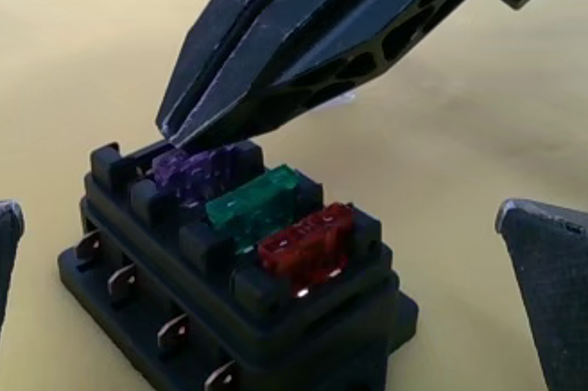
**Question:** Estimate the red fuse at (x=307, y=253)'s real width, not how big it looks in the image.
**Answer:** 0.5 inches, roughly.

